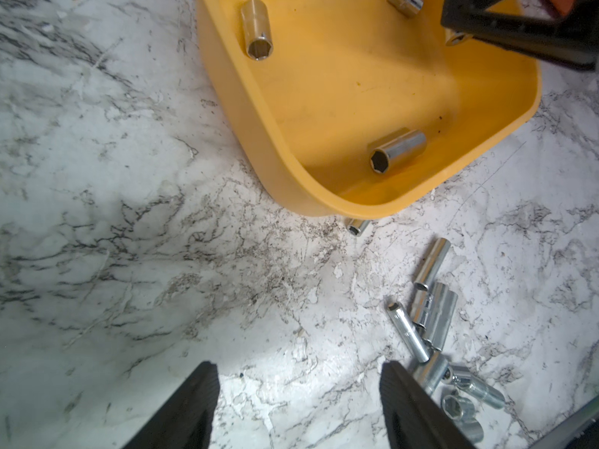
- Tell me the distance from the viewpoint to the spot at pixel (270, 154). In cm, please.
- About 10.8 centimeters
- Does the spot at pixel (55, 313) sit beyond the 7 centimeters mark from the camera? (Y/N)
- Y
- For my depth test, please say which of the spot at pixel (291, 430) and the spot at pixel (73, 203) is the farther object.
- The spot at pixel (291, 430)
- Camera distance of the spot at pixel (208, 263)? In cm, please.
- About 14.2 centimeters
